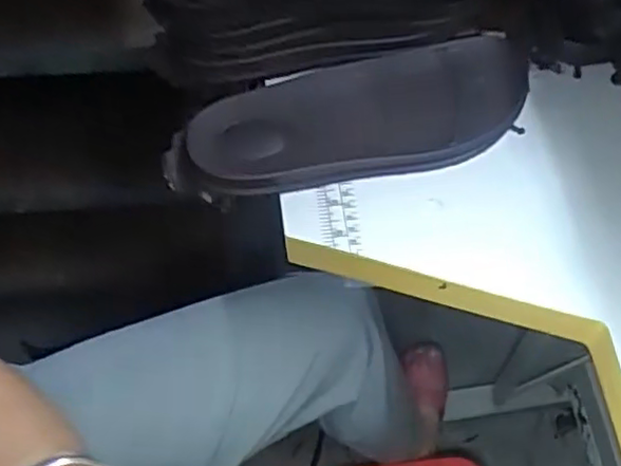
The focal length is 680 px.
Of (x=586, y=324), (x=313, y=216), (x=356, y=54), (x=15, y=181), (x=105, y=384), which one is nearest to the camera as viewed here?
(x=586, y=324)

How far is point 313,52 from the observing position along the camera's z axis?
538mm

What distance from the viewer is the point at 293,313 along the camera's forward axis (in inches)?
25.81

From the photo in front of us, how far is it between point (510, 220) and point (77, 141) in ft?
1.56

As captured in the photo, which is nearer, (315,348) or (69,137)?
(315,348)

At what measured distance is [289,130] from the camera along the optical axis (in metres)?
0.49

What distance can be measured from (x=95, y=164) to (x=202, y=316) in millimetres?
261

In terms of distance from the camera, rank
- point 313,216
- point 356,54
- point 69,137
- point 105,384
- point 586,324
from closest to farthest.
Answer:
point 586,324 → point 313,216 → point 356,54 → point 105,384 → point 69,137

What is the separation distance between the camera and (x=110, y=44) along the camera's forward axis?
28.40 inches

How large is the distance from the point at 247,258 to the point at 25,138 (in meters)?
0.29

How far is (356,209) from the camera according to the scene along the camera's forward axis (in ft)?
1.60

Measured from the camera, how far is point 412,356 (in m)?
1.07

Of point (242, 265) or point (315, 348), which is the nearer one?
point (315, 348)

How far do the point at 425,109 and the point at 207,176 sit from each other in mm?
166

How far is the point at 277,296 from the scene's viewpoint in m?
0.67

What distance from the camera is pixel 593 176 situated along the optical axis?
51.5 cm

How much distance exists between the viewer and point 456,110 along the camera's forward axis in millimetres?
519

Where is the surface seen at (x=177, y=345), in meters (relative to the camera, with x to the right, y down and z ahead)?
(-0.116, 0.101, 0.623)

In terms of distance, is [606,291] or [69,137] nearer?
[606,291]

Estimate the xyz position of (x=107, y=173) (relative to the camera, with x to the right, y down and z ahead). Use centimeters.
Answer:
(-22.3, -6.2, 81.9)

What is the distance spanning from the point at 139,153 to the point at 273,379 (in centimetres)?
29.2

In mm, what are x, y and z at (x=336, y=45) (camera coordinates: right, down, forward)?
(22, -138, 537)

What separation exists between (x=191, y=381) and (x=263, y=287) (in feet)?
0.38
